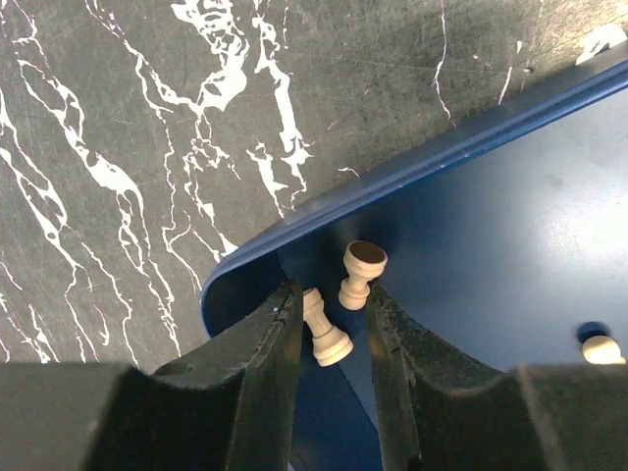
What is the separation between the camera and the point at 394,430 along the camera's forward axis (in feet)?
0.251

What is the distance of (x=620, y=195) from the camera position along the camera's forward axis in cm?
12.9

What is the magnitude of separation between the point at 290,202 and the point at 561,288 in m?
0.109

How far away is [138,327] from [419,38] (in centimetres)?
20.6

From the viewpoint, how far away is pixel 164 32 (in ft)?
0.571

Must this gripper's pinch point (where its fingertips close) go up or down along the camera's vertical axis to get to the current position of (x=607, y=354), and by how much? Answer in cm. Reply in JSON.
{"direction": "down", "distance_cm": 2.2}

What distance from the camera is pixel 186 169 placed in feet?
0.634

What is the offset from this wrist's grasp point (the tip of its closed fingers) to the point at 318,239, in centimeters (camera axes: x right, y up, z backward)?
(-0.5, 1.7, -2.8)

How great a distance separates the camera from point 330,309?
7.30 inches

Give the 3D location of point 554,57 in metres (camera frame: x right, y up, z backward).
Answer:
(0.074, 0.055, -0.126)

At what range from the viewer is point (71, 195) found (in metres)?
0.227

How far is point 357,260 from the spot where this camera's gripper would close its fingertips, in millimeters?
17

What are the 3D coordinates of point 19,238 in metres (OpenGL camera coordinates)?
(-0.171, -0.002, -0.256)

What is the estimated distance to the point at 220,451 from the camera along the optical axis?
0.058 meters

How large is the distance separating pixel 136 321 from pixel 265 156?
0.430ft

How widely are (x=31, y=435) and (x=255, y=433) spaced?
1.66 inches

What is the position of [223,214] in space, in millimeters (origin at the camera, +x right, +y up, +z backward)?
(-40, 9, -194)

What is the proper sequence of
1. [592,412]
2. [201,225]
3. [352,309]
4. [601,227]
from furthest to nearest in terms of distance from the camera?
[201,225] > [352,309] > [601,227] > [592,412]

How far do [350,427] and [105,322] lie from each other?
0.157m

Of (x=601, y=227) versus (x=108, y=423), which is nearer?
(x=108, y=423)

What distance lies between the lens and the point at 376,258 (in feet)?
0.524

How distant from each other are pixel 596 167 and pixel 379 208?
0.074 meters

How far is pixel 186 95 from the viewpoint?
0.591ft

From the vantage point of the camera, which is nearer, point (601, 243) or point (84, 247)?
point (601, 243)

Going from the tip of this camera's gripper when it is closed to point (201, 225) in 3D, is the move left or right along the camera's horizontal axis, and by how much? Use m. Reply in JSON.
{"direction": "left", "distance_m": 0.059}

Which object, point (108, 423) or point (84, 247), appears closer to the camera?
point (108, 423)

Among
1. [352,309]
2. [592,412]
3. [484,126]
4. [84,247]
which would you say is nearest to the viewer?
[592,412]
